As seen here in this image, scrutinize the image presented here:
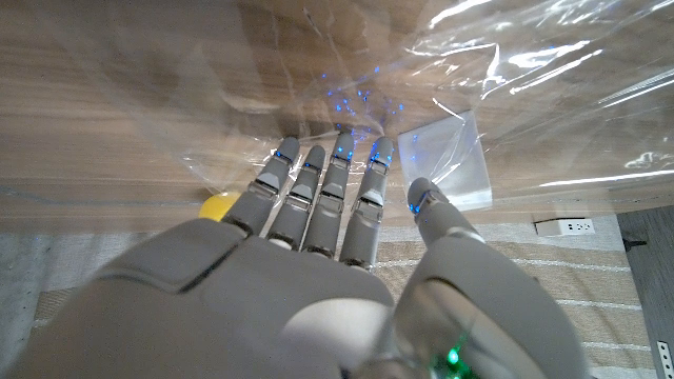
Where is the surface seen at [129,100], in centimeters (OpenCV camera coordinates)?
(-11.3, -4.9, 13.0)

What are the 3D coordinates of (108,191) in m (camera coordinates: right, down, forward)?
(-0.253, -0.004, 0.264)

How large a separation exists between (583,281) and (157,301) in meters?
1.038

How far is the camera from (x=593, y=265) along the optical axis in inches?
28.04

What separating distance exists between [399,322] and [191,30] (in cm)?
12.3

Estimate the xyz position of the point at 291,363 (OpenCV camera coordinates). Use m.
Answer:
(-0.009, 0.033, 0.049)

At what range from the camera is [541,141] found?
20.6cm

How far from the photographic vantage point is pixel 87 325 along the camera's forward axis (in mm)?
45

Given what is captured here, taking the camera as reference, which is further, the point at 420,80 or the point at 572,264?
the point at 572,264

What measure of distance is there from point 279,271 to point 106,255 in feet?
2.080

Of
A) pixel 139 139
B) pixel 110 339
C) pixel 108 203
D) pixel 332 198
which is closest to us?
pixel 110 339

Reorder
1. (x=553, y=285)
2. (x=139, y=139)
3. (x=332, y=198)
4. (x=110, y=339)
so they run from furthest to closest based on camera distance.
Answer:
(x=553, y=285) → (x=139, y=139) → (x=332, y=198) → (x=110, y=339)

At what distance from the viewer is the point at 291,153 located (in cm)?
14.2

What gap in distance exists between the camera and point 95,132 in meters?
0.157

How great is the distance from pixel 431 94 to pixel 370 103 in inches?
1.36

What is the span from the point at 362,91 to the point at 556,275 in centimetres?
88.8

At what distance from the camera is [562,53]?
0.115 metres

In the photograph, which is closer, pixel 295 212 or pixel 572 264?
pixel 295 212

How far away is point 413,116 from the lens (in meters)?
0.151

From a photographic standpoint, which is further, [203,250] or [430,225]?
[430,225]

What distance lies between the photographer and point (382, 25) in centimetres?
9.7

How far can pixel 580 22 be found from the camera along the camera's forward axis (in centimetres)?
10.1

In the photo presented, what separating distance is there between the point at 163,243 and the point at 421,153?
14.8cm
